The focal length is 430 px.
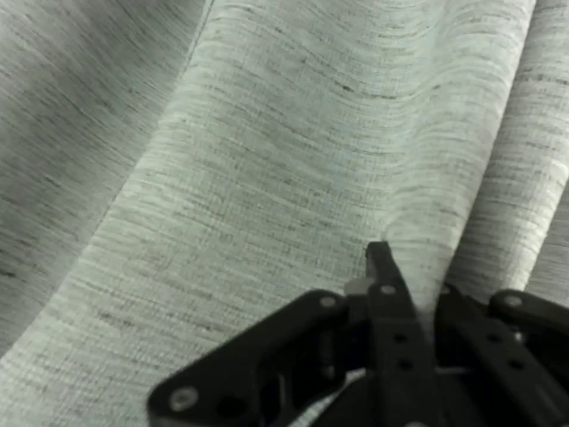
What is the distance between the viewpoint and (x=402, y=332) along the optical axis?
9.8 centimetres

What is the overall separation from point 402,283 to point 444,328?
24mm

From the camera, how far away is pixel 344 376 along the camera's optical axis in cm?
12.4

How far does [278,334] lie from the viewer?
106 mm

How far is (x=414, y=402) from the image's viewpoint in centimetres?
7.5

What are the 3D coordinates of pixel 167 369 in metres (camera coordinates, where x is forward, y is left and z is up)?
(0.163, 0.043, -0.057)

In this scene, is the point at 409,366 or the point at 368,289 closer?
the point at 409,366

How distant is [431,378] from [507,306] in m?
0.045

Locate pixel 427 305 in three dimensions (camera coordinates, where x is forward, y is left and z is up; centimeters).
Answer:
(12.0, -4.0, -2.6)

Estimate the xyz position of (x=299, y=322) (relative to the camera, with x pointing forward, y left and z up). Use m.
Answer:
(0.110, -0.004, -0.028)

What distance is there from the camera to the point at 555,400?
2.90 inches

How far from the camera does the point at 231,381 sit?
91mm

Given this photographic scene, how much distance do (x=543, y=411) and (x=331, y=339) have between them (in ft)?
0.183

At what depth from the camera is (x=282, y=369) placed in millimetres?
102

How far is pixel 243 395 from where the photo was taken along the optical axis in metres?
0.089

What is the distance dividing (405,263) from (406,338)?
52 mm

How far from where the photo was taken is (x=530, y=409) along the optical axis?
0.236 feet

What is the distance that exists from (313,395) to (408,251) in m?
0.057
